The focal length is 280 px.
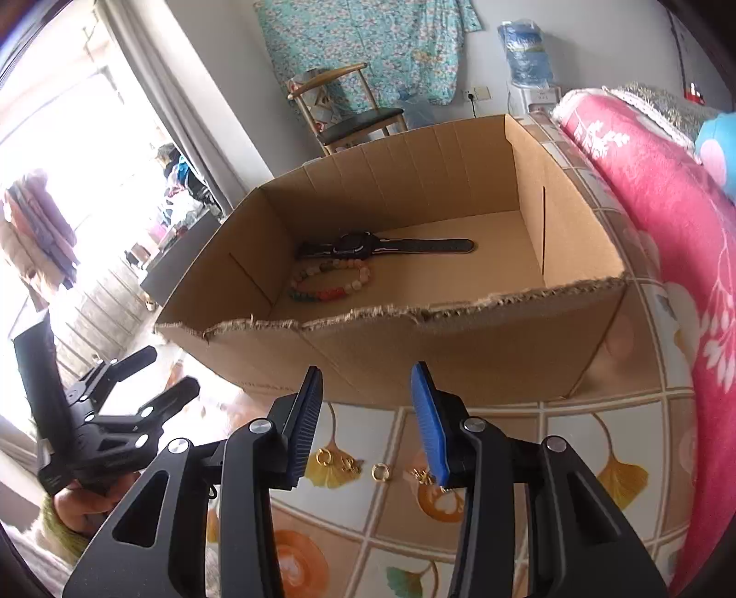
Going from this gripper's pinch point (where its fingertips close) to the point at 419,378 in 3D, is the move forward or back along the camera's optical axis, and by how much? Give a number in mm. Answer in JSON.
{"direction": "back", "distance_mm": 25}

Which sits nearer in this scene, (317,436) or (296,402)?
(296,402)

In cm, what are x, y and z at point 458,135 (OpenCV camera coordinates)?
(9.3, -17.0, 23.6)

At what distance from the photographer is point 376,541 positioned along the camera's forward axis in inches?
5.49

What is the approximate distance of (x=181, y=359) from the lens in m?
0.339

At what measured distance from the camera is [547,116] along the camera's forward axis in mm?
415

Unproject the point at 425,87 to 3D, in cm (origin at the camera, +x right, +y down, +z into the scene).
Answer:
(39.6, -143.9, 144.1)

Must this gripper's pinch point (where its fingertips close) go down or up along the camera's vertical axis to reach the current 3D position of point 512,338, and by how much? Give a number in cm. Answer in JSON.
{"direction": "up", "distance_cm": 2.3}

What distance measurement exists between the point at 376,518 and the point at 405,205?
0.306 meters

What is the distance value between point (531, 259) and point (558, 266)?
2.66 inches

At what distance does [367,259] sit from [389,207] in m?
0.070

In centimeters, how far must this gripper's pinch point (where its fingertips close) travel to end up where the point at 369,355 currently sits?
1.4

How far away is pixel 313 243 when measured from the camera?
1.246ft

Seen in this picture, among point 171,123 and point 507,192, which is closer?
point 507,192

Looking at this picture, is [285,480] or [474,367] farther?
[474,367]

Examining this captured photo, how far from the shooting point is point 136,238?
1.198 m

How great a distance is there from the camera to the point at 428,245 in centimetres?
28.1

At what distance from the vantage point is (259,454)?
0.213ft

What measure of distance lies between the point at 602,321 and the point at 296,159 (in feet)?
6.358

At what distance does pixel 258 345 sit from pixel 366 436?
10.5 centimetres

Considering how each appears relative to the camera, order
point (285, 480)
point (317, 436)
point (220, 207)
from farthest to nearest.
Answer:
1. point (220, 207)
2. point (317, 436)
3. point (285, 480)

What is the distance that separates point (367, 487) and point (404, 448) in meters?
0.038

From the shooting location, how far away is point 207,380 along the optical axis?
0.295 meters

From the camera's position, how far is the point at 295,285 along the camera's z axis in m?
0.337

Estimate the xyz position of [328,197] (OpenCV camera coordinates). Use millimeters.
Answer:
(-46, -132, 327)

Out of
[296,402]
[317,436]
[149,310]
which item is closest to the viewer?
[296,402]

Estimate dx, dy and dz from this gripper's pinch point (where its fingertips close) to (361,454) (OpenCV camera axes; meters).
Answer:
(-0.004, 0.072, 0.057)
